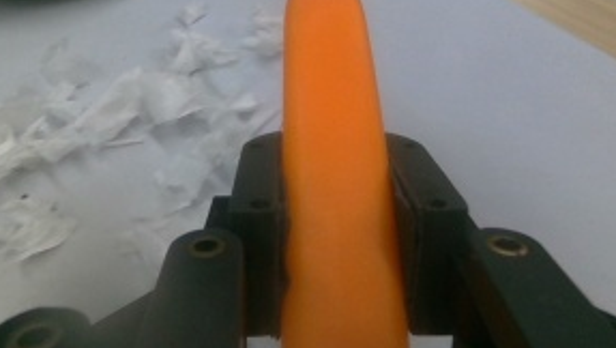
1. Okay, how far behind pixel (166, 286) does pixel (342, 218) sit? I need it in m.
0.021
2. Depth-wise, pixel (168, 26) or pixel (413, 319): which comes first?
pixel (413, 319)
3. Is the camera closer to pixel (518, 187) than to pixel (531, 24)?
yep
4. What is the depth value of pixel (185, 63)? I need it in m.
0.258
